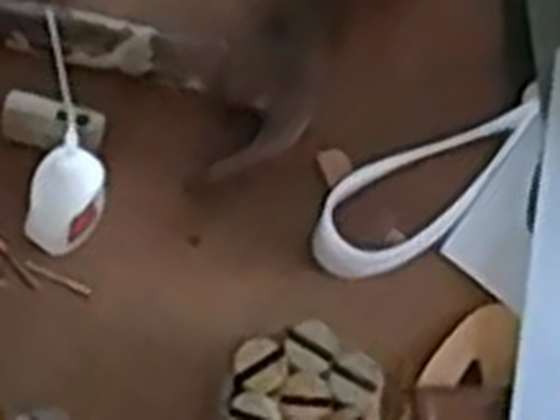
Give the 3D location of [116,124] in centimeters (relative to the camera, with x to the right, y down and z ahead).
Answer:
(-8.2, -4.3, 71.8)

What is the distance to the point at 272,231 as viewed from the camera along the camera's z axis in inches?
28.37

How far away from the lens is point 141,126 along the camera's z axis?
2.354ft

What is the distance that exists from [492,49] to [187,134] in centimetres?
17.6

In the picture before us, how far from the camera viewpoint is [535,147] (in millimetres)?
759

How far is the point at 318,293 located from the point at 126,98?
5.39 inches

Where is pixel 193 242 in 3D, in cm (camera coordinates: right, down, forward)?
(-4.3, 1.6, 71.0)

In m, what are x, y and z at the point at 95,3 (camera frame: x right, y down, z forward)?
(-0.095, -0.107, 0.733)

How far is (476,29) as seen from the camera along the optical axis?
77.9 cm

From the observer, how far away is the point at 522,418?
0.713 m

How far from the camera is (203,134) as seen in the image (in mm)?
724

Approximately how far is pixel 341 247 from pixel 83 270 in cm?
12.7

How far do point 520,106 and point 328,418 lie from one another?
0.690 ft

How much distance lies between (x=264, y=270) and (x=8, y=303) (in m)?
0.127

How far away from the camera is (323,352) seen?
26.11 inches

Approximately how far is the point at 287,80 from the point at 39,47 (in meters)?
0.129

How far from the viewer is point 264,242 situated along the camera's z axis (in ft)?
2.356

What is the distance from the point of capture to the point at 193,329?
701 mm
